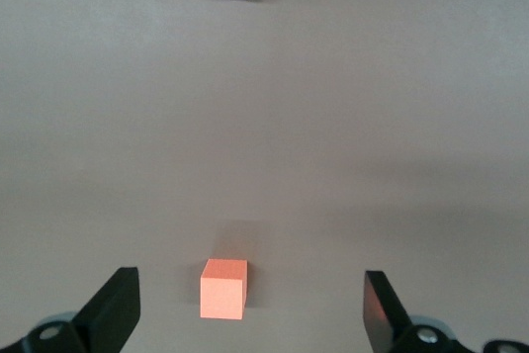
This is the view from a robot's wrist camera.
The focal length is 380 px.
For a 3.7 in opening, is the orange block narrow enough?
Yep
How far from the camera would you say the orange block is, in inches? Roughly is fine.
21 in.
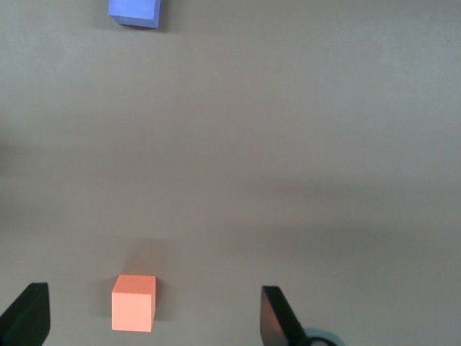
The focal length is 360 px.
How far from the camera would you say the orange block is, in inches? Roughly is fine.
21 in.
